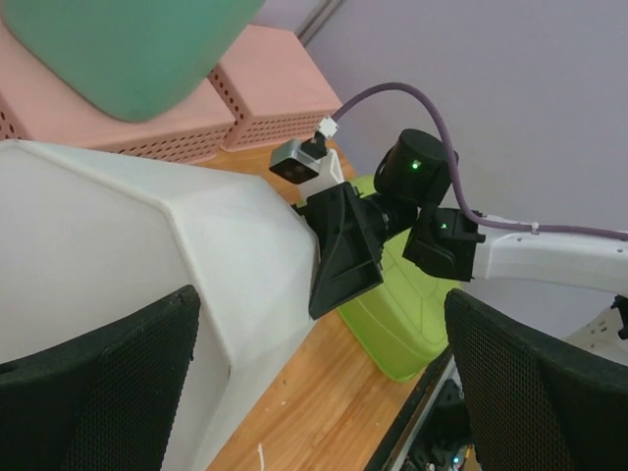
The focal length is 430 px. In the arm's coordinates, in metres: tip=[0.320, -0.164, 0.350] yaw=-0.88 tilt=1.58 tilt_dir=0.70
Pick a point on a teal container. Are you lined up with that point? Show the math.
Teal container: at (133, 51)
Going straight down, the gripper lands at: (73, 465)
Gap right in the image: about -0.108 m, after correcting for the viewing angle (in raw pixels, the point is right of the landing spot)
Gap up in the image: about 0.299 m
Image right, in the arm's axes = (cos(yaw), sin(yaw)) = (cos(-0.88), sin(-0.88)) = (0.637, -0.771)
Image up, in the arm's axes = (-sin(yaw), cos(yaw)) = (0.771, 0.637)
Move = gap right * image right + gap up * image up = -0.108 * (0.637, -0.771) + 0.299 * (0.771, 0.637) = (0.162, 0.274) m
Target = tip + move = (0.320, -0.164) + (0.162, 0.274) = (0.482, 0.110) m
Length of the move = sqrt(0.162^2 + 0.274^2) = 0.318 m
Lined up (within 0.02 m)? 0.318 >= 0.02, so no
